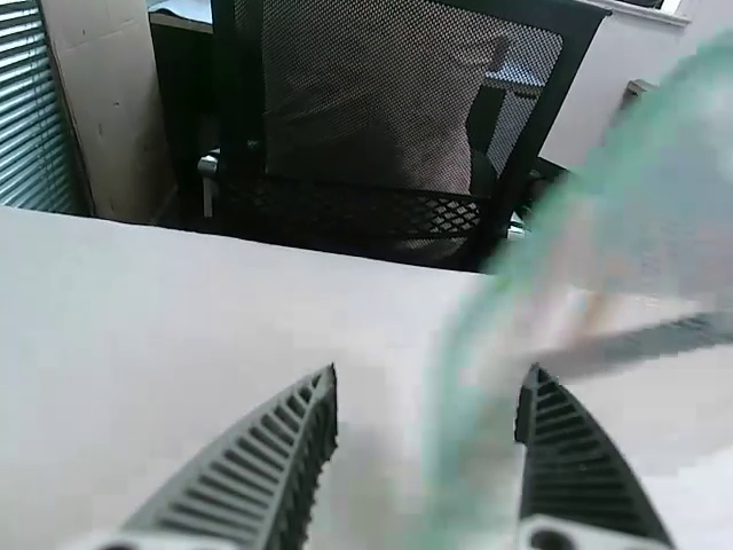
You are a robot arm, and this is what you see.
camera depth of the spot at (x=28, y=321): 13.6 inches
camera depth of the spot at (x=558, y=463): 3.6 inches
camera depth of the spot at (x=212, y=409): 12.0 inches
